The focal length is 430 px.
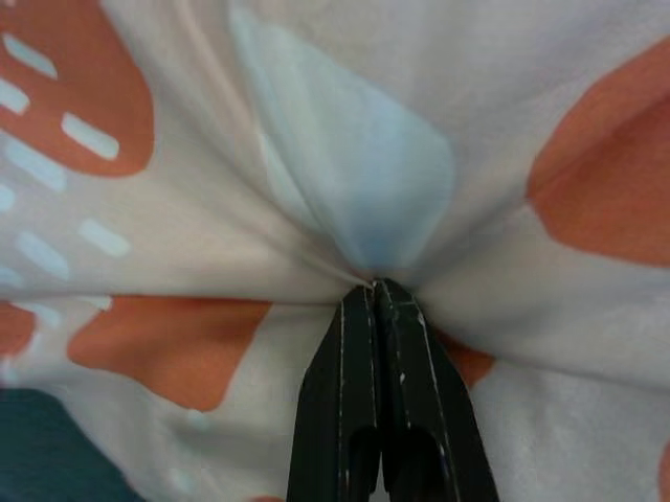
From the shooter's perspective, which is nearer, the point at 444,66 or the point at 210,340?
the point at 444,66

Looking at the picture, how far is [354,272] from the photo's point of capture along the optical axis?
0.317ft

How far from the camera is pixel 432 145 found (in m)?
0.07

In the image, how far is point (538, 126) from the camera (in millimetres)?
69

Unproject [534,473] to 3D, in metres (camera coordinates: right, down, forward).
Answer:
(0.037, 0.043, 0.083)

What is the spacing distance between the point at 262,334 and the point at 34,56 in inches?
3.25

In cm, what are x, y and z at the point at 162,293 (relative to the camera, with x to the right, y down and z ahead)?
(-4.5, 1.0, 10.7)

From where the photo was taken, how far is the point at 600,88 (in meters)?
0.07

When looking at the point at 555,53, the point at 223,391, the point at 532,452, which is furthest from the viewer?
the point at 223,391

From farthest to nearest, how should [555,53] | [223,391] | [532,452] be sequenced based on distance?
[223,391]
[532,452]
[555,53]

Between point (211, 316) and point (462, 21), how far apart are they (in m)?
0.09

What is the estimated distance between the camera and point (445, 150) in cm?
7.4

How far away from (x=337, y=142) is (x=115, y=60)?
0.173 feet

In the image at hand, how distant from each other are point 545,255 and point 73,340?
0.12 meters

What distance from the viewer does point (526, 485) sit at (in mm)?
84

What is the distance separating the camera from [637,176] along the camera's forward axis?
0.07m

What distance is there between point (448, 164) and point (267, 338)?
0.198 feet

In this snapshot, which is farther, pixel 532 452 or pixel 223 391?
pixel 223 391

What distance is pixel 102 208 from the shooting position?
10.2cm

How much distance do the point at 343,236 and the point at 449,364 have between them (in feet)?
0.11

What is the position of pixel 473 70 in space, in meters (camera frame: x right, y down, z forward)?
(0.020, -0.028, 0.067)

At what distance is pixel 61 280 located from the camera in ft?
0.37
